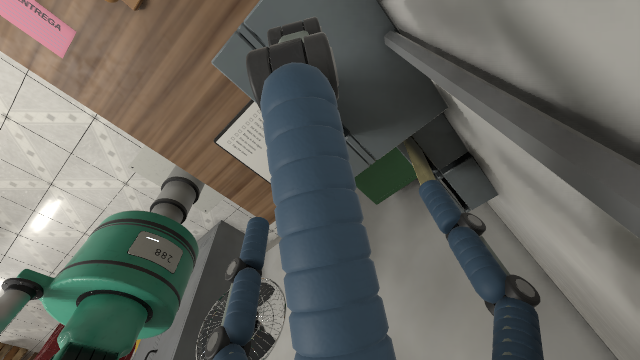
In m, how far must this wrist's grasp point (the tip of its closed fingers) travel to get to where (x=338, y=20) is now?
0.123

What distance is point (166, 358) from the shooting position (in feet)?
4.548

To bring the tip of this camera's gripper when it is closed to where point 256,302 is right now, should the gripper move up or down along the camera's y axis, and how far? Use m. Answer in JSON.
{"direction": "down", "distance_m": 0.077}

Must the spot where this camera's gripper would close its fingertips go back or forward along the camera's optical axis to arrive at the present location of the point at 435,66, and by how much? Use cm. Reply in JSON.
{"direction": "back", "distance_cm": 3.5}

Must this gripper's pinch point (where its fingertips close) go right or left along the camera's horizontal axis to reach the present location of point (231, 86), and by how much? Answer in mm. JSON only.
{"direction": "left", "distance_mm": 221}

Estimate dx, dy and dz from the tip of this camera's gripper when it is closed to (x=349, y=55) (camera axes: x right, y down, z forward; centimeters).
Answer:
(1.7, -9.6, 5.6)

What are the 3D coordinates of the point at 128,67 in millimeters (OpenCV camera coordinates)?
(-435, -256, 624)

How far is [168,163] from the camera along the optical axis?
1.441 m

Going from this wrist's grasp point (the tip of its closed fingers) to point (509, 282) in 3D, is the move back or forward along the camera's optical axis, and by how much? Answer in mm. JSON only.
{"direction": "back", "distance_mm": 54}

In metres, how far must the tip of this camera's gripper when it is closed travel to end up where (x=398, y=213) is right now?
1.389

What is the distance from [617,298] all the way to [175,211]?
47.58 inches

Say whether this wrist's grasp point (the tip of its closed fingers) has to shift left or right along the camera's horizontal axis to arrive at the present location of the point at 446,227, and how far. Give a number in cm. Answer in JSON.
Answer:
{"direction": "right", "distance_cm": 6.6}

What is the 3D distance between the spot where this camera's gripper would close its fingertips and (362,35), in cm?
12.1

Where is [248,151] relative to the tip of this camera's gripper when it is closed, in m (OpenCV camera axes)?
(-0.206, -0.070, 0.587)

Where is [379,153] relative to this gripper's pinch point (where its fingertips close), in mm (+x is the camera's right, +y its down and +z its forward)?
(56, -19, 115)

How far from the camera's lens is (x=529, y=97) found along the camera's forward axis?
9.8cm

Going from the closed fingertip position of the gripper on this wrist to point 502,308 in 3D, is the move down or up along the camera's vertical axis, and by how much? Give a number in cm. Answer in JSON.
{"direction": "down", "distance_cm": 6.4}

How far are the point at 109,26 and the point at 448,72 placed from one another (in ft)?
2.376

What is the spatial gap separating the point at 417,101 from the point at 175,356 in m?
1.650

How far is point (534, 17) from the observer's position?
0.065 meters
